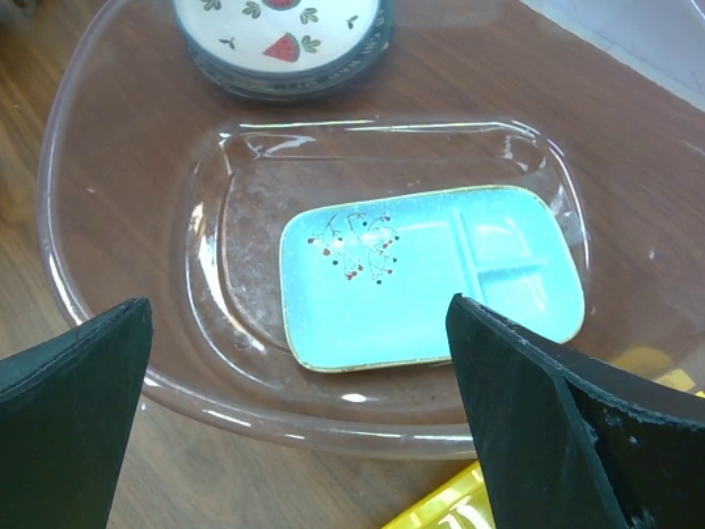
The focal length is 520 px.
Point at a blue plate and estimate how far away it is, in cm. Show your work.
Pixel: (372, 270)
Endpoints: (282, 296), (572, 259)
Size in the image = sqrt((572 - 282)^2 + (296 - 259)^2) = 292 px
True size ≈ 22.1 cm
Depth = focal length * true size / size in the image = 520 * 22.1 / 292 = 39.4 cm
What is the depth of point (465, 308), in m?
0.134
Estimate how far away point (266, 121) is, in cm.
50.0
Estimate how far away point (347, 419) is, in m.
0.374
